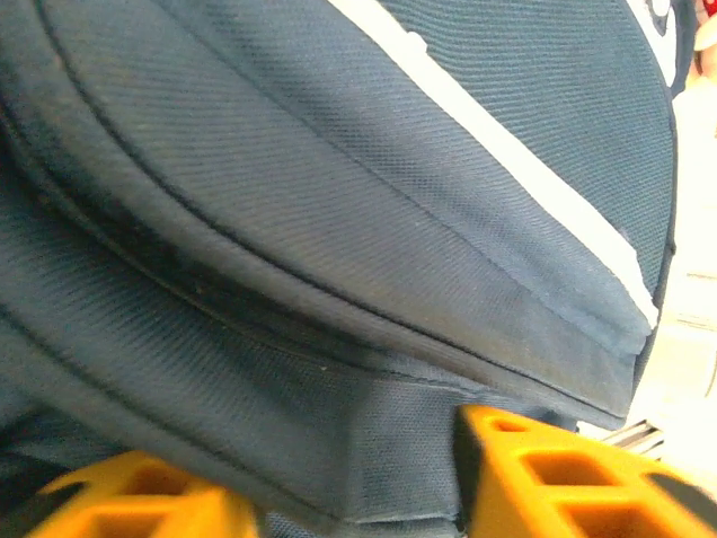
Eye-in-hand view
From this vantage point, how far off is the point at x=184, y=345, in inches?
2.7 inches.
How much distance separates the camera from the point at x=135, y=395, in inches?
2.4 inches.
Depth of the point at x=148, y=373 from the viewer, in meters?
0.063 meters.
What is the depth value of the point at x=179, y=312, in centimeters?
7.1 centimeters.
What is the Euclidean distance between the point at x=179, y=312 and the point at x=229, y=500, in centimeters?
3.0 centimeters.
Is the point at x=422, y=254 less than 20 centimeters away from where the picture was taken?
Yes.
